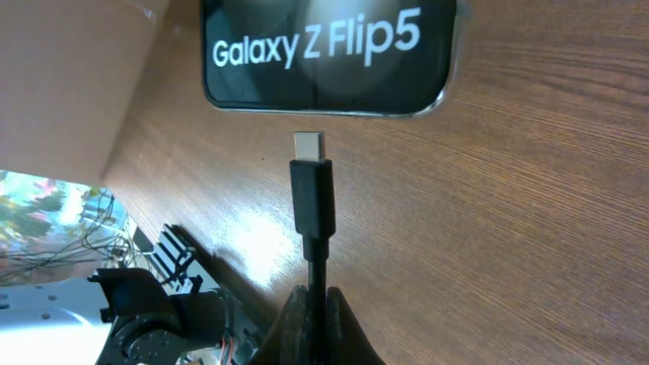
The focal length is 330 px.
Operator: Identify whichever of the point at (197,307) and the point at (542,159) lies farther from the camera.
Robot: the point at (197,307)
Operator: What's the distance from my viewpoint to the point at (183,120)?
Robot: 58.8 centimetres
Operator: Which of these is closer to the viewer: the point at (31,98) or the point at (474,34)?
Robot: the point at (474,34)
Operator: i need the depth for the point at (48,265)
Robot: 203.8 centimetres
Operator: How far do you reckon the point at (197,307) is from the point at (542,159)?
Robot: 35.9 centimetres
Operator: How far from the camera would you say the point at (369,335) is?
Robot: 31.2 centimetres
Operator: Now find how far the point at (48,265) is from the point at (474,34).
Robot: 262.0 centimetres
